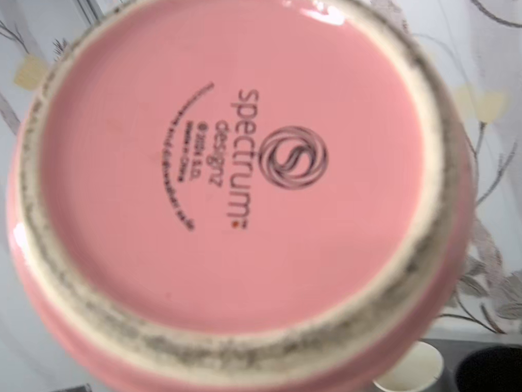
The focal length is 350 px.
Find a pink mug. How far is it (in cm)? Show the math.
Location: (241, 206)
Edges: (47, 78), (393, 364)
Apparent size = sqrt((393 - 47)^2 + (364 - 78)^2) = 449 px
Actual size ≈ 8.5 cm
Depth = focal length * actual size / apparent size = 350 * 8.5 / 449 = 6.6 cm
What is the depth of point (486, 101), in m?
0.434
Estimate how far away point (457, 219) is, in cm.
6.3
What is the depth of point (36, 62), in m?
0.701
